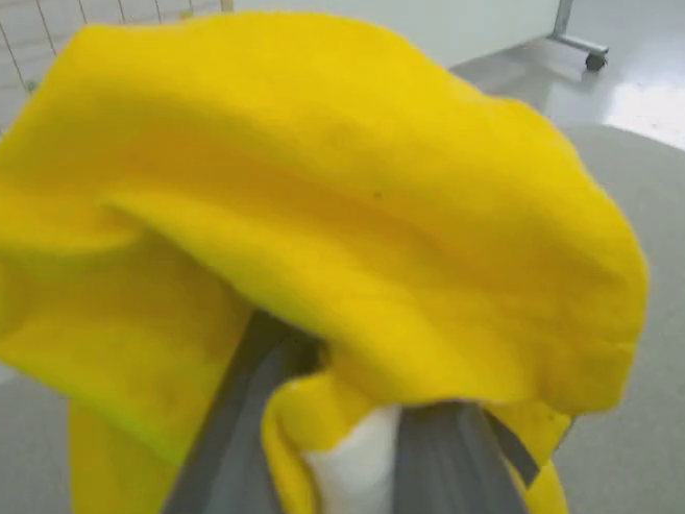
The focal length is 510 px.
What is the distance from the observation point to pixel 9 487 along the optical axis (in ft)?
0.97

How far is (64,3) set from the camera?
60.8 centimetres

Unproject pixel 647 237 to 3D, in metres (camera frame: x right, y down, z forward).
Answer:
(0.298, -0.020, 0.503)

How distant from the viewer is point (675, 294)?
1.459ft

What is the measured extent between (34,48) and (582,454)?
0.74 meters

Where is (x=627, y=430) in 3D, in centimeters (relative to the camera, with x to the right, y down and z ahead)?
(18.4, 11.1, 34.3)

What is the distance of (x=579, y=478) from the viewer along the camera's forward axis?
0.32 metres

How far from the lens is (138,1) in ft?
2.15

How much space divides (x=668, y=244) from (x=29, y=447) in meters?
0.56

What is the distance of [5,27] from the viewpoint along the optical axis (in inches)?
23.15

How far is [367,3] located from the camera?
1.05 m

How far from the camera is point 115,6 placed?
0.64 metres

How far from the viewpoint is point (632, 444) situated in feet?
1.10

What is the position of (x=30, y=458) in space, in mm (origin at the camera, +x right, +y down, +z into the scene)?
(-189, 122, 309)
